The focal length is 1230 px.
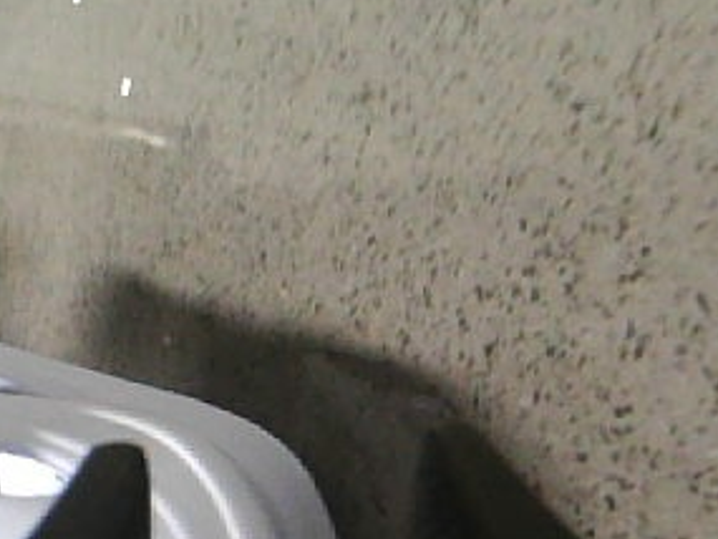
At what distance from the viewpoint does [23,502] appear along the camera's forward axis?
24.3 cm

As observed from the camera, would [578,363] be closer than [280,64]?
Yes

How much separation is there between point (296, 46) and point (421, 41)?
6.1 centimetres

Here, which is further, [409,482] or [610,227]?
[409,482]

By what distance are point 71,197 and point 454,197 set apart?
256 millimetres

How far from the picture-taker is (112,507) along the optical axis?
99 millimetres

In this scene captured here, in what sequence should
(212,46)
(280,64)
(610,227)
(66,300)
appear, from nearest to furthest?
(610,227), (280,64), (212,46), (66,300)

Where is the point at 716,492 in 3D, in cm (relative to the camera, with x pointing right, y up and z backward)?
(5.6, -3.5, -20.1)

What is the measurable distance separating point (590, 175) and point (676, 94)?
23 millimetres

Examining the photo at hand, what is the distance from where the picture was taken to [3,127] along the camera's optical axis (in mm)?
583

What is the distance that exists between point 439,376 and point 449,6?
0.08 m

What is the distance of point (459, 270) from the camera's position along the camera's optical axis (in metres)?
0.26

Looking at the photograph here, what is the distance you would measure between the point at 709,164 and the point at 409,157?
8.8 centimetres

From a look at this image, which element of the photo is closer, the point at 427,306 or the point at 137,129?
the point at 427,306

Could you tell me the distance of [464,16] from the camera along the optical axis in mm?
269

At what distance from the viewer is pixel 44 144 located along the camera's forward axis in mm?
524

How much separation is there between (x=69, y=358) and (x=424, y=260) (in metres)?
0.23

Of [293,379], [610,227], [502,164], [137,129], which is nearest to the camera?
[610,227]

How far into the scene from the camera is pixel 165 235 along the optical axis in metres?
0.40

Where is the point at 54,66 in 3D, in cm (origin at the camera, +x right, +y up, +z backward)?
(-13.2, 8.8, -52.2)

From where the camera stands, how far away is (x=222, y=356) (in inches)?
13.91

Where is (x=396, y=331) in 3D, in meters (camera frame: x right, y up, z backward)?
(0.008, -0.014, -0.279)

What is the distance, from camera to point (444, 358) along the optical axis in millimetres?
264
